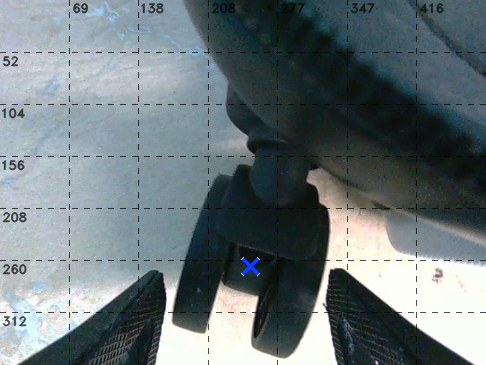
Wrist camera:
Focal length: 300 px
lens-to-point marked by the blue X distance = 0.09 m
